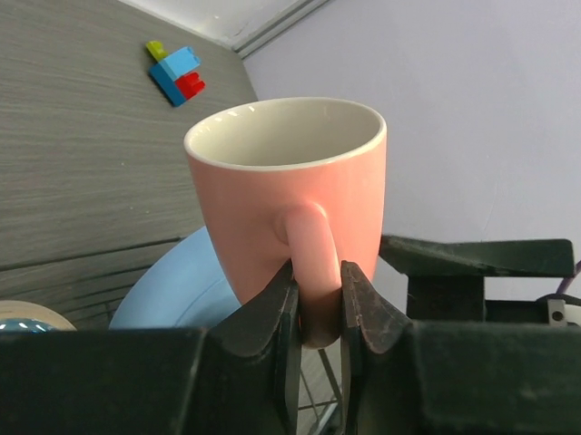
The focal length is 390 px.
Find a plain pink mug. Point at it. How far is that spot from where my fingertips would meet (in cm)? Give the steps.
Where the fingertips would meet: at (317, 266), depth ~ 14.9 cm
Plain pink mug: at (287, 153), depth ~ 20.2 cm
Ahead = object depth - fingertip depth = 20.2 - 14.9 = 5.3 cm
Right of the fingertips ~ -1.7 cm
Down from the fingertips ~ -5.2 cm
Distance = sqrt(ahead**2 + right**2 + down**2) = sqrt(5.3**2 + (-1.7)**2 + (-5.2)**2) = 7.6 cm
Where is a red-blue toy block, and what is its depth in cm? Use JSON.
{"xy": [158, 74], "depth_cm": 56.9}
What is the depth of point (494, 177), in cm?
75.3
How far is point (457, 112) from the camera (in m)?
0.76
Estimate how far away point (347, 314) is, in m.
0.09
